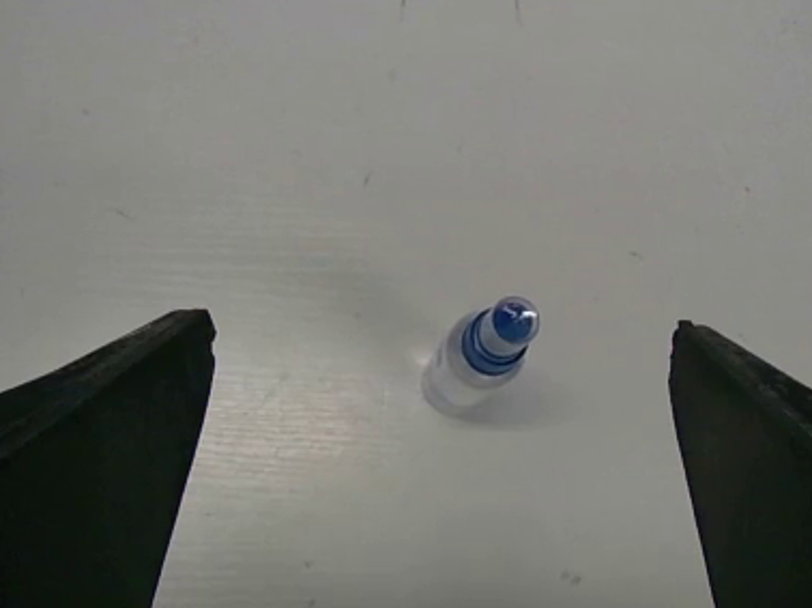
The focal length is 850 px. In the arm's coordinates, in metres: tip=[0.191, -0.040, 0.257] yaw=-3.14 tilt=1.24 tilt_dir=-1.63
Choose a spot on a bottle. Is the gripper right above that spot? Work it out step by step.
Bottle: at (477, 357)
Where the gripper would land: (357, 463)
Offset right in the picture ≈ 0.036 m
Offset up in the picture ≈ 0.029 m
Picture right, in the arm's axes = (cos(yaw), sin(yaw)) = (cos(-3.14), sin(-3.14)) = (-1.000, -0.002)
Picture up, in the arm's axes = (-sin(yaw), cos(yaw)) = (0.002, -1.000)
Move = offset right · picture right + offset up · picture up = 0.036 · (-1.000, -0.002) + 0.029 · (0.002, -1.000) = (-0.036, -0.029) m
Target = tip + move = (0.191, -0.040) + (-0.036, -0.029) = (0.155, -0.069) m
Length of the move = √((-0.036)² + (-0.029)²) = 0.046 m
Lined up (within 0.02 m)? 0.046 ≥ 0.02, so no
